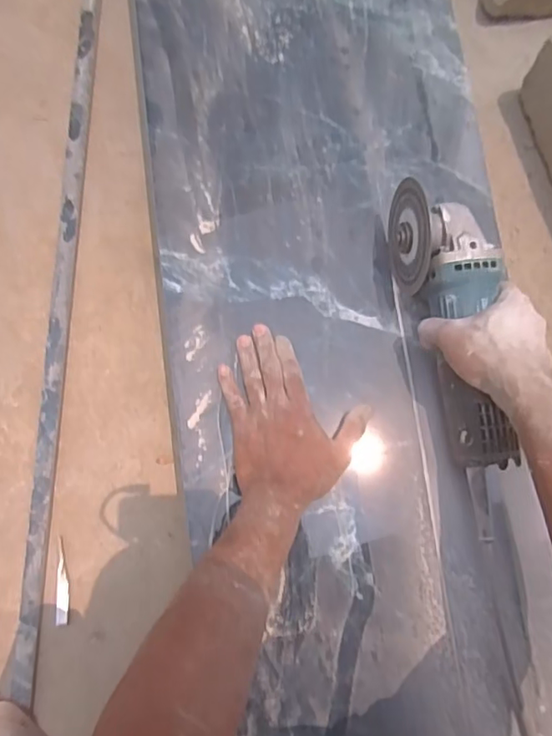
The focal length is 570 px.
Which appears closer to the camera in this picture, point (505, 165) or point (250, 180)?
point (250, 180)

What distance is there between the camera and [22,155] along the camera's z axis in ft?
2.476

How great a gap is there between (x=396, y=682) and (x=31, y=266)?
0.637 metres

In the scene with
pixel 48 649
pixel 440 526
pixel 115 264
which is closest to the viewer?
pixel 440 526

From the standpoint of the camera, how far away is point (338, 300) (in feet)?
1.978

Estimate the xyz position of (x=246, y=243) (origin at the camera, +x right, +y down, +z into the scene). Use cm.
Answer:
(-3.3, -13.1, 61.3)

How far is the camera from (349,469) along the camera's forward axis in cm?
56.8

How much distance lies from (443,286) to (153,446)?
0.372 metres

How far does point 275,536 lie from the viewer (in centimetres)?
45.5

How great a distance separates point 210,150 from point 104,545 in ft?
1.531

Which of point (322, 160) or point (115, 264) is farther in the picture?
point (115, 264)

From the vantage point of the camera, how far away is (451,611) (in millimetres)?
545

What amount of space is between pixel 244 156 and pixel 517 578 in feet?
1.682

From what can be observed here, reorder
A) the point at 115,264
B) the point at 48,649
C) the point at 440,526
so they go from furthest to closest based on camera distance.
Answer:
the point at 115,264 → the point at 48,649 → the point at 440,526

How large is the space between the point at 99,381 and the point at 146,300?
11.9cm

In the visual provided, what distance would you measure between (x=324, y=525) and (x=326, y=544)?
0.018 m

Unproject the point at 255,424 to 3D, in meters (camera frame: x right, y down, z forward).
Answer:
(-0.020, 0.056, 0.548)

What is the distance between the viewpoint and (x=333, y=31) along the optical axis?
667mm

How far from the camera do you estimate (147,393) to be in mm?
696

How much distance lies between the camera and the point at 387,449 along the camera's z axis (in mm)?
573

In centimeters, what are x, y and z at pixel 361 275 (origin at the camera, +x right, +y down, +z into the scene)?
(8.7, -9.5, 61.0)

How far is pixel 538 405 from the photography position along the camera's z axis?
1.444ft
